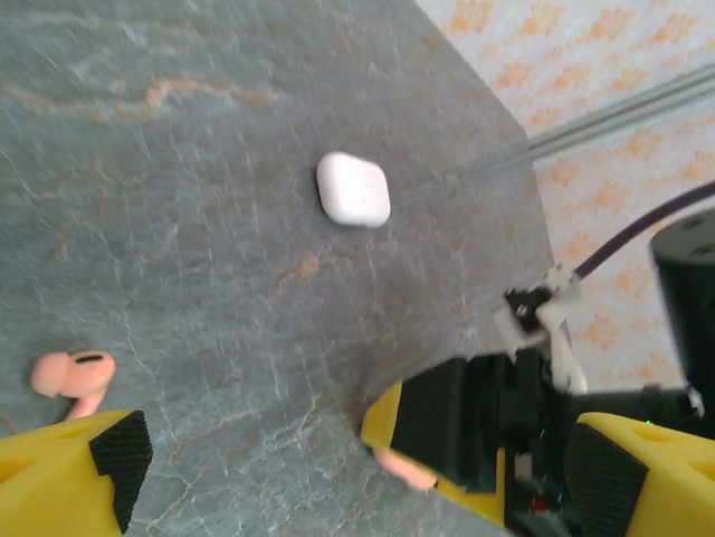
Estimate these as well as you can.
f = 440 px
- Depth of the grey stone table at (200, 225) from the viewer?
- Approximately 20.1 centimetres
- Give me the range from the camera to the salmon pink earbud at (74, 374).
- Approximately 13.8 centimetres
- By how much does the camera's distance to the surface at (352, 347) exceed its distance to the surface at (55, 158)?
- Approximately 10.5 centimetres
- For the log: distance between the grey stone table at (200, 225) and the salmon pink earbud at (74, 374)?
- Approximately 8.5 centimetres
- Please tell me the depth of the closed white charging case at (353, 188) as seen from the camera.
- Approximately 26.9 centimetres
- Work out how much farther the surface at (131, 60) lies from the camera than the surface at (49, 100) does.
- Approximately 3.0 centimetres
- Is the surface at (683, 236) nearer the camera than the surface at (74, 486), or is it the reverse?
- The surface at (74, 486)
